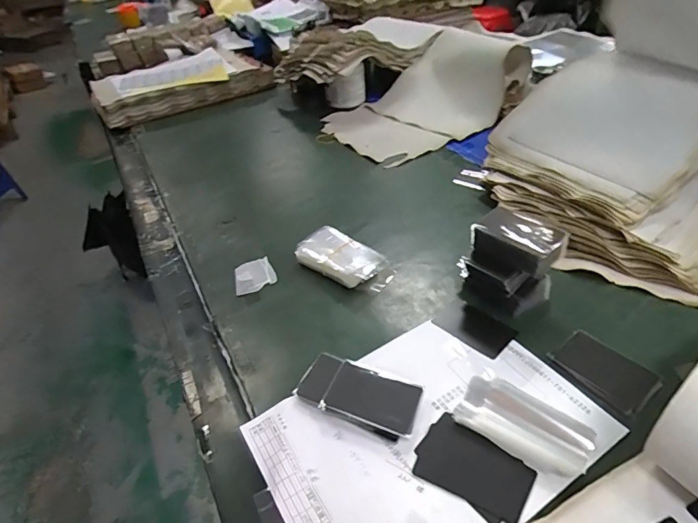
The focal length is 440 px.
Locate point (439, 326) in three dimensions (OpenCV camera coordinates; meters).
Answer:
(0.107, 0.077, 0.516)

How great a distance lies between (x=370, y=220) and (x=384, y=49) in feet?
1.77

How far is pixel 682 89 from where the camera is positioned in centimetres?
64.1

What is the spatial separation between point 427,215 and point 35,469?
51.16 inches

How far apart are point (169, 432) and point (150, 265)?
2.652 ft

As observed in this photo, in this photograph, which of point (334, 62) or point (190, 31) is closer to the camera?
point (334, 62)

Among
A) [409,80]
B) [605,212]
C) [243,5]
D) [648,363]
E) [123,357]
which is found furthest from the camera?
[243,5]

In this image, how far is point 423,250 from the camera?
61.8 cm

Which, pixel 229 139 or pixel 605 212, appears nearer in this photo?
pixel 605 212

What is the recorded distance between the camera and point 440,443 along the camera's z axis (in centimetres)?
40.1

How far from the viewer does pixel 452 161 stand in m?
0.83

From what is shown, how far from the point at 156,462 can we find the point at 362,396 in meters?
1.06

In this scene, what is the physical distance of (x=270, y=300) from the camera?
565 mm

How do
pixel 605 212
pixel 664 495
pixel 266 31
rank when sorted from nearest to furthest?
pixel 664 495, pixel 605 212, pixel 266 31

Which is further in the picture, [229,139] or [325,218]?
[229,139]

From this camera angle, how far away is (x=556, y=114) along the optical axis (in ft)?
2.30

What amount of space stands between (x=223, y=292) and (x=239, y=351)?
0.328 feet

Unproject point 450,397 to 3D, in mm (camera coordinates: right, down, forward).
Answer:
(101, 136, 436)

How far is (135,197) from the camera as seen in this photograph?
853 millimetres

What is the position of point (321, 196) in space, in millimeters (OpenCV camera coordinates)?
(-45, -107, 726)

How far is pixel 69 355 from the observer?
1568 millimetres

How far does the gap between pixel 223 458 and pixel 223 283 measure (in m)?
0.25

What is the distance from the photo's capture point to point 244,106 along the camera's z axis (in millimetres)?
1132
